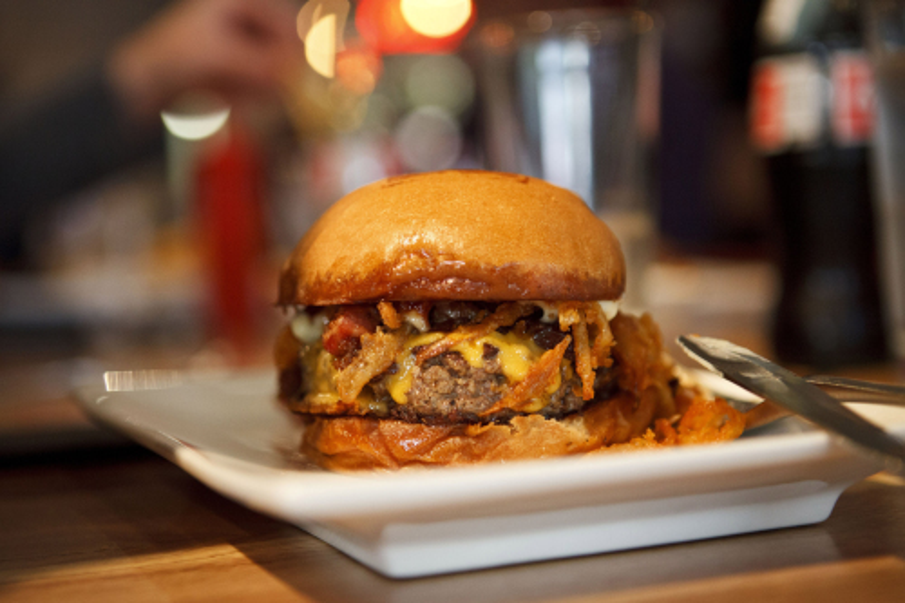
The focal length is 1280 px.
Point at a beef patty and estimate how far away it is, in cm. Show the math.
Location: (475, 392)
Opposite edges: (375, 393), (614, 388)
Size in pixels = sqrt((614 - 375)**2 + (393 - 388)**2) = 239 px
Actual size ~ 7.4 cm
Depth = focal length * actual size / size in pixels = 1280 * 7.4 / 239 = 39.6 cm
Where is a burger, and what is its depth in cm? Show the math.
Location: (475, 330)
Opposite edges: (279, 294), (739, 417)
Size in pixels = sqrt((739 - 279)**2 + (417 - 294)**2) = 476 px
Actual size ~ 14.8 cm
Depth = focal length * actual size / size in pixels = 1280 * 14.8 / 476 = 39.8 cm
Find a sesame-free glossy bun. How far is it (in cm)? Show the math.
Location: (457, 243)
Opposite edges: (290, 258), (616, 239)
Size in pixels = sqrt((616 - 290)**2 + (258 - 239)**2) = 327 px
Actual size ~ 10.0 cm
Depth = focal length * actual size / size in pixels = 1280 * 10.0 / 327 = 39.1 cm
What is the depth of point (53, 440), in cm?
46.3
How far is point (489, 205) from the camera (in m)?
0.39
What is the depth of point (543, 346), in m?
0.40
